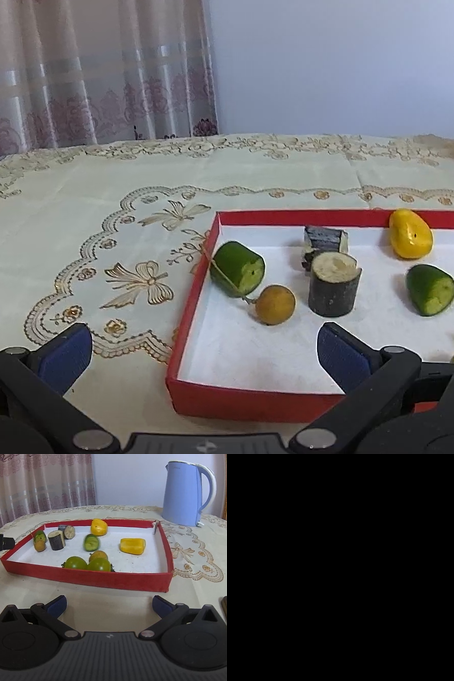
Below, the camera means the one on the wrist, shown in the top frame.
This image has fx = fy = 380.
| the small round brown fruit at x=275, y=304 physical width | 3 centimetres |
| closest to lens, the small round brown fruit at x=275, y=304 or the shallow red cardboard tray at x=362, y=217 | The small round brown fruit |
